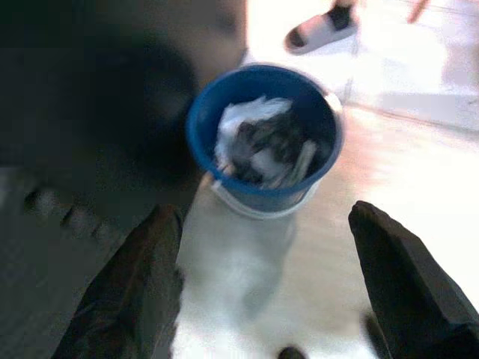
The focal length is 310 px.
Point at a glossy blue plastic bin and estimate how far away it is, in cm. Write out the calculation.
Location: (316, 108)
Opposite edges: (202, 92), (320, 178)
Apparent size = sqrt((320 - 202)**2 + (178 - 92)**2) = 146 px
Physical size ~ 26.8 cm
Distance = focal length * physical size / apparent size = 310 * 26.8 / 146 = 56.9 cm
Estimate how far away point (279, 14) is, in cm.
103.6
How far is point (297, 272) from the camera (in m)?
0.69
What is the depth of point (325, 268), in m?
0.69
